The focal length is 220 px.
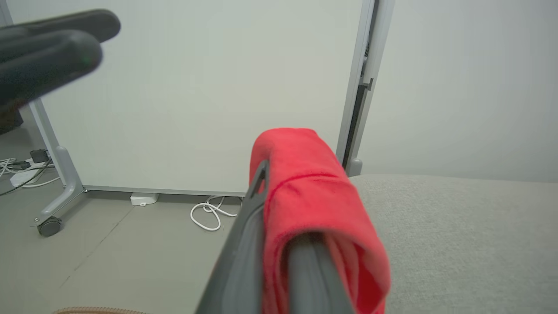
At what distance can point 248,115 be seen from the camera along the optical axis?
66.4 centimetres

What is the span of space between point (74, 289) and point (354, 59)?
979 mm

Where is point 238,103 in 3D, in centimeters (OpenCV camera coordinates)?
(-11.7, -16.0, 64.6)

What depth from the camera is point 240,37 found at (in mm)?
562

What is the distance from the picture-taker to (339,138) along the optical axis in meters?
0.696

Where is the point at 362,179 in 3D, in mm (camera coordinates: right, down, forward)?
(175, 49, 433)

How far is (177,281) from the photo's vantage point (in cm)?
57.8

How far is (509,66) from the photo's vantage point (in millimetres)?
560

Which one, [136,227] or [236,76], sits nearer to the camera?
[236,76]

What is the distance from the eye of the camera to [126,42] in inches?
22.54

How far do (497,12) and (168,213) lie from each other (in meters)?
1.181

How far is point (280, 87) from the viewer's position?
2.041ft

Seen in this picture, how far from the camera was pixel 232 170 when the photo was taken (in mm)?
761

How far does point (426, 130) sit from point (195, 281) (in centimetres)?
82.4

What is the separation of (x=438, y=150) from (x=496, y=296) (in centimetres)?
61.3

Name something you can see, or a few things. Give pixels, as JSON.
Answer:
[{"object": "white cable", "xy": [209, 215]}]

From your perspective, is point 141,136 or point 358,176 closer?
point 358,176

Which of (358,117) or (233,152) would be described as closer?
(358,117)
